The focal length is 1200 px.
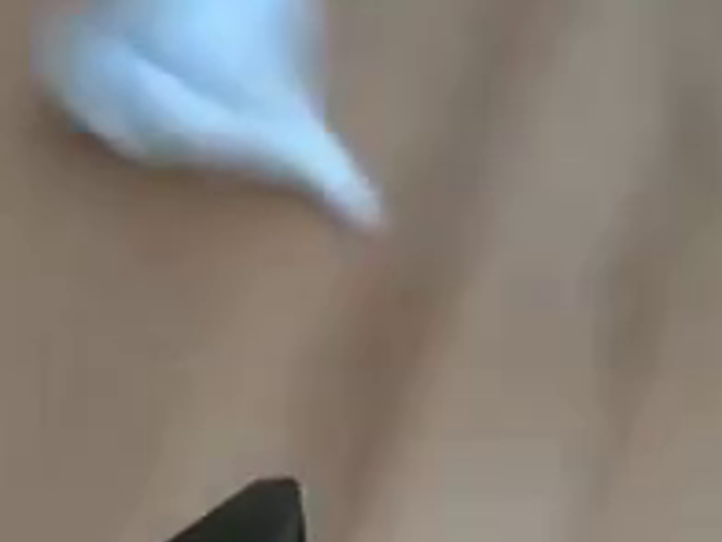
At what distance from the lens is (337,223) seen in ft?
0.92

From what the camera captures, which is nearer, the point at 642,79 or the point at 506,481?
the point at 506,481

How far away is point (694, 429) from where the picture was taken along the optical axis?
0.888 ft

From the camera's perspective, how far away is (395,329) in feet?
0.88

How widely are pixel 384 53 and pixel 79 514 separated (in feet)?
0.45

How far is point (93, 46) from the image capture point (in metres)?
0.24

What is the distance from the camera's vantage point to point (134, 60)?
0.801ft

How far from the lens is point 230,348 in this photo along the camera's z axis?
260 mm

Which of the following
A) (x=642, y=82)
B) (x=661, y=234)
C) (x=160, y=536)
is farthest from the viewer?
(x=642, y=82)

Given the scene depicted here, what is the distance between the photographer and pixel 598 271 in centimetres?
28.6

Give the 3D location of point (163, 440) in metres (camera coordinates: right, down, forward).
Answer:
(-0.040, 0.035, 0.247)

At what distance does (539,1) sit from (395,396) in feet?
0.40

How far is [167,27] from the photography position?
0.24 m

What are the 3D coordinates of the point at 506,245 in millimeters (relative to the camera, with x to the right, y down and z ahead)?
(35, -6, 284)

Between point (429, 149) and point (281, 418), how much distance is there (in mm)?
79

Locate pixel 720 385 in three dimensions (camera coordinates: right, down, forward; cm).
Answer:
(8.5, 2.7, 27.7)

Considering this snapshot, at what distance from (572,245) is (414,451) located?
0.07 meters

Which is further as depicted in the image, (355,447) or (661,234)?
(661,234)

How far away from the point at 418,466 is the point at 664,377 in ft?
0.21

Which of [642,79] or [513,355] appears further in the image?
[642,79]

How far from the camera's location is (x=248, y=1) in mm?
256

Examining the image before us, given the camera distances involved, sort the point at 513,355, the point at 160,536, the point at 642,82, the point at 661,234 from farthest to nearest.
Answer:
the point at 642,82 > the point at 661,234 > the point at 513,355 > the point at 160,536

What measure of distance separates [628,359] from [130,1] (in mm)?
134
